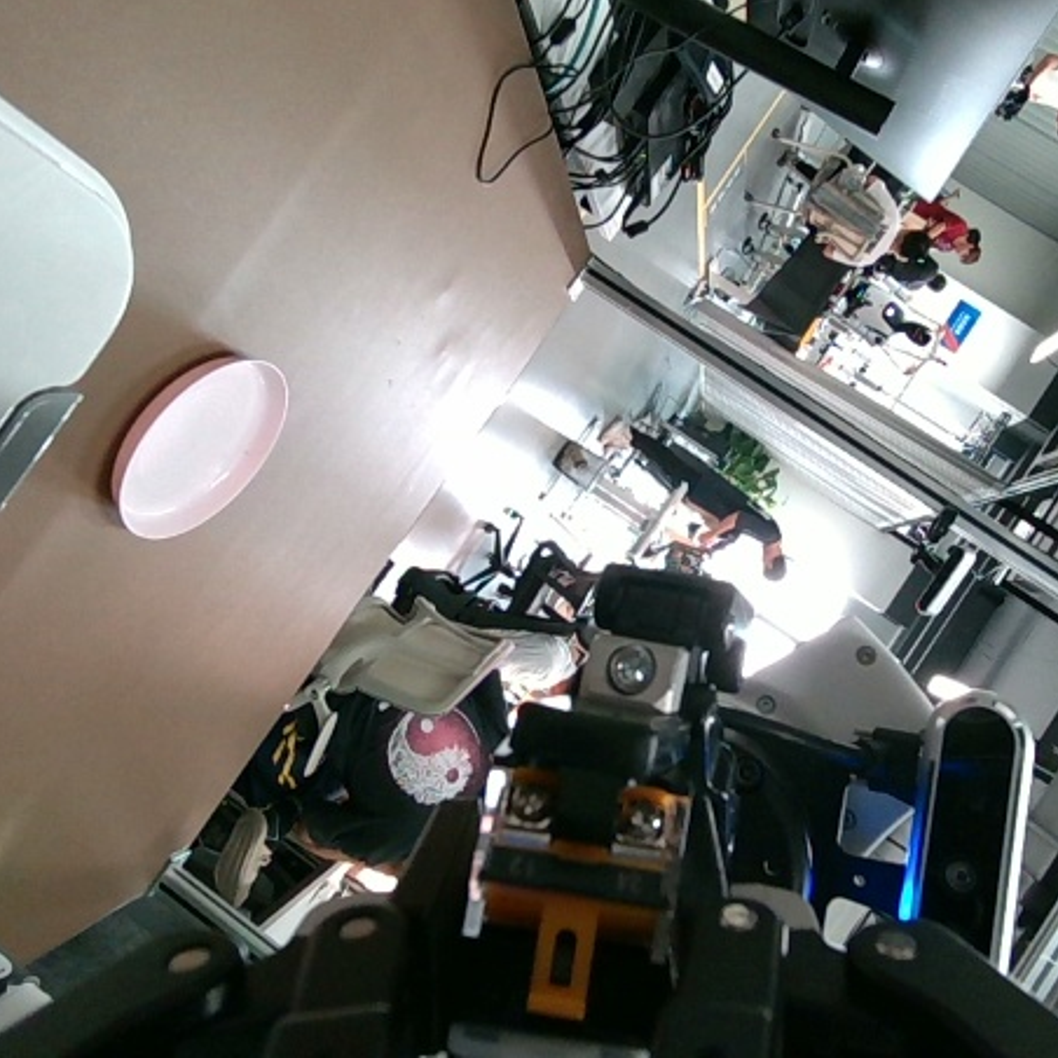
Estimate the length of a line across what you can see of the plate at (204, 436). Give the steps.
Real size: about 19.1 cm
Opposite edges: (122, 519), (275, 367)
Size in the image = sqrt((275 - 122)^2 + (519 - 367)^2) = 216 px
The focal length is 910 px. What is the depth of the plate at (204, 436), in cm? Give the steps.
Depth = focal length * real size / size in the image = 910 * 19.1 / 216 = 80.5 cm
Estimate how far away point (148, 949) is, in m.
0.111
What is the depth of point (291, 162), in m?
0.720
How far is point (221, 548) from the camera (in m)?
0.997
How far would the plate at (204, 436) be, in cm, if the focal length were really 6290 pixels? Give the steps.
Depth = focal length * real size / size in the image = 6290 * 19.1 / 216 = 556.2 cm
